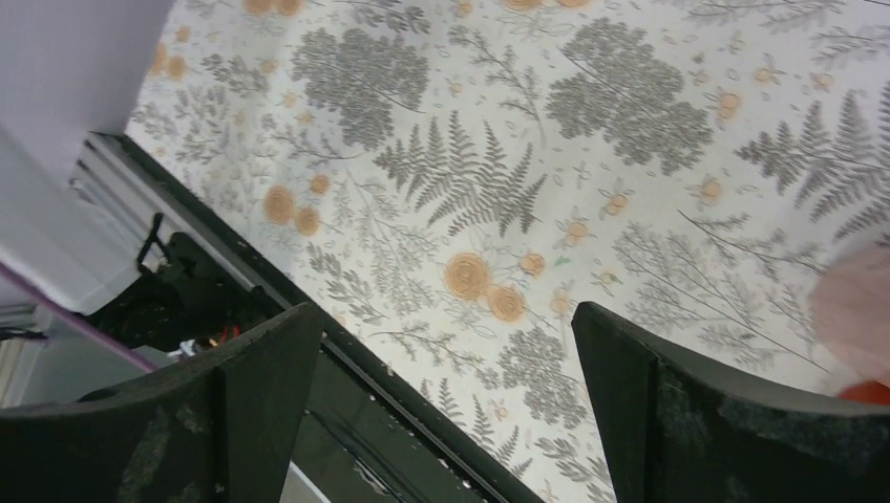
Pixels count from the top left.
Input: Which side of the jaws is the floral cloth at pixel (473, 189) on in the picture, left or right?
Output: Right.
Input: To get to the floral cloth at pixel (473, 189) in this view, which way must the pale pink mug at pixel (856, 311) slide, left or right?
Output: Left.
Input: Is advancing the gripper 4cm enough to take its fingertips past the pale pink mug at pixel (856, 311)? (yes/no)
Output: No.
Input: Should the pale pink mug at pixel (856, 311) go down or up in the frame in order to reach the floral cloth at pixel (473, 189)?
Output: Up.
